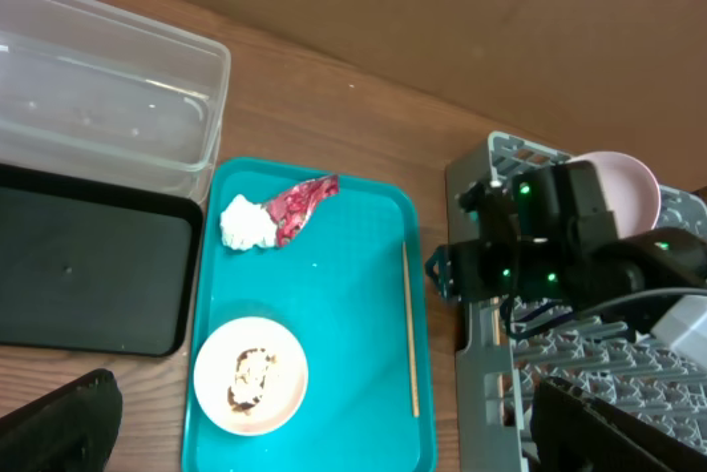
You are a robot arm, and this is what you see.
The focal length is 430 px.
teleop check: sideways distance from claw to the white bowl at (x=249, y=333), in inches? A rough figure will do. Probably 4 inches to the left.
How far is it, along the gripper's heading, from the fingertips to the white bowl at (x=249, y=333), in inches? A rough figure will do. 13 inches in the pointing direction.
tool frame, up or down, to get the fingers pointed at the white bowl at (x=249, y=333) Move the gripper down.
